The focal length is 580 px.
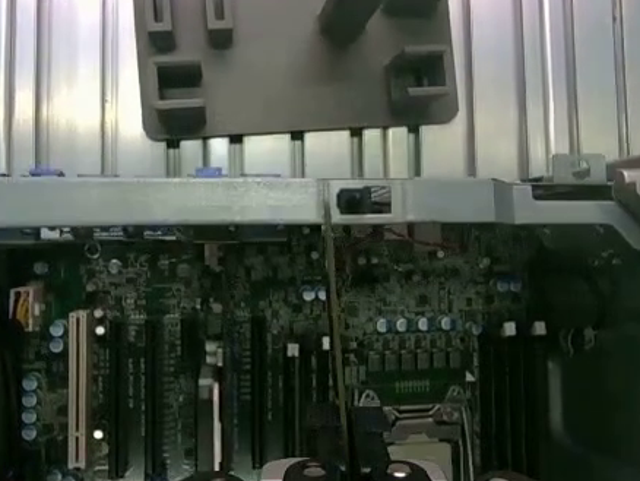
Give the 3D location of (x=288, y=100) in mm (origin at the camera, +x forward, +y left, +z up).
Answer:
(368, 20, 90)

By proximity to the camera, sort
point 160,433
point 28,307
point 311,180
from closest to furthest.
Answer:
point 311,180 → point 28,307 → point 160,433

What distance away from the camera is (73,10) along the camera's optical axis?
35.2 cm

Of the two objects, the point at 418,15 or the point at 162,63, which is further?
the point at 418,15

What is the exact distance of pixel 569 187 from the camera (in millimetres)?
241

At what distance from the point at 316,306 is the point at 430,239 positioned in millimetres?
80

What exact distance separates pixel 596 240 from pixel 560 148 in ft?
0.491

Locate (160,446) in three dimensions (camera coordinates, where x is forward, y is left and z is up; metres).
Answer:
(0.339, 0.093, -0.119)

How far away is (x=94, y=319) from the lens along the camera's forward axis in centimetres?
33.1

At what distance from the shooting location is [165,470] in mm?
338

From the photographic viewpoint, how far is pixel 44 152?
0.348 metres

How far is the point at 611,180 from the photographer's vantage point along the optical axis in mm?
245

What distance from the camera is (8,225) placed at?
18.8 centimetres

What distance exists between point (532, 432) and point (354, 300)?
0.145 metres

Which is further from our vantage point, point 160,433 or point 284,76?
point 284,76

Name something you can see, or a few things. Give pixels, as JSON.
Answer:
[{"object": "stick", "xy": [333, 301]}]

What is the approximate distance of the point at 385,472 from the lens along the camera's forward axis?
0.119 meters

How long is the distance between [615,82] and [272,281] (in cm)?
28.6
